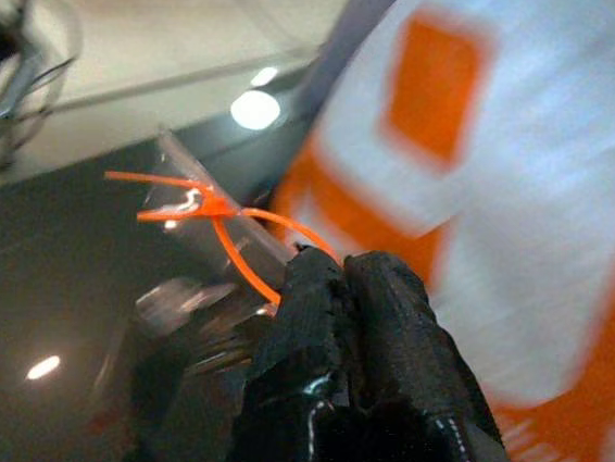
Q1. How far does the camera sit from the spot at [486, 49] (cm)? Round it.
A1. It's about 18 cm away.

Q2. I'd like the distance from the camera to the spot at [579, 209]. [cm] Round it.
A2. Depth: 17 cm.

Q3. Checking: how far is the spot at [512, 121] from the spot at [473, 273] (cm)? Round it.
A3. Looks like 7 cm.

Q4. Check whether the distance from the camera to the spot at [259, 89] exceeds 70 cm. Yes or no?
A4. No

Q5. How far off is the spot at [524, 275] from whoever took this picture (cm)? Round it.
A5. The spot at [524, 275] sits about 19 cm away.

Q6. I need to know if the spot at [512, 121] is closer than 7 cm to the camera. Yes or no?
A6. No

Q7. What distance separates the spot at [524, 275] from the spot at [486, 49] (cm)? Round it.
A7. Best guess: 10 cm.

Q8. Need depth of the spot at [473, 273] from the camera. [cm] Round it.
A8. I'd estimate 20 cm.

